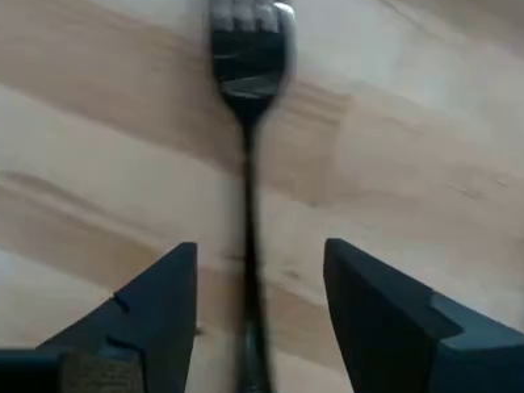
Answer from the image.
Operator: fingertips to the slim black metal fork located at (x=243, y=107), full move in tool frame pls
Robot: Left: 0.4 cm, then up: 3.2 cm, then forward: 3.6 cm
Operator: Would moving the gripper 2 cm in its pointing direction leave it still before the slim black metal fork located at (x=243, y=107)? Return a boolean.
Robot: True
